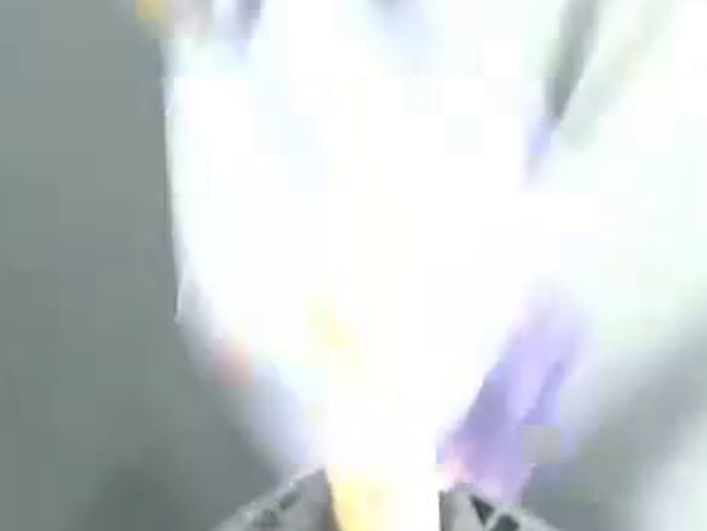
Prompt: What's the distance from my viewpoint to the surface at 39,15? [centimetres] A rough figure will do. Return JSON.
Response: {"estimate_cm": 62}

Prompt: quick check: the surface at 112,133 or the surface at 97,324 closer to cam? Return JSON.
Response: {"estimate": "surface at 97,324"}

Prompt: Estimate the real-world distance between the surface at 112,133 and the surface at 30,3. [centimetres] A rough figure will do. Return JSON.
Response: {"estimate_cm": 11}

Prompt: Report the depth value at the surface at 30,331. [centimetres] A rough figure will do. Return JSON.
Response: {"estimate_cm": 46}

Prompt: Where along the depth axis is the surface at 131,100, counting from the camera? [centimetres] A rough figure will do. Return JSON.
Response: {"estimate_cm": 60}

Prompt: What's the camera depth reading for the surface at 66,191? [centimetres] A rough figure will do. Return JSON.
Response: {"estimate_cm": 53}

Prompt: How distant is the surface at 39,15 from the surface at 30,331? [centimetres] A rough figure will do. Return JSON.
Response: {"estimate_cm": 23}

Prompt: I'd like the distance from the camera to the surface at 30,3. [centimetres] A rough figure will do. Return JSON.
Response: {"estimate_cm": 63}

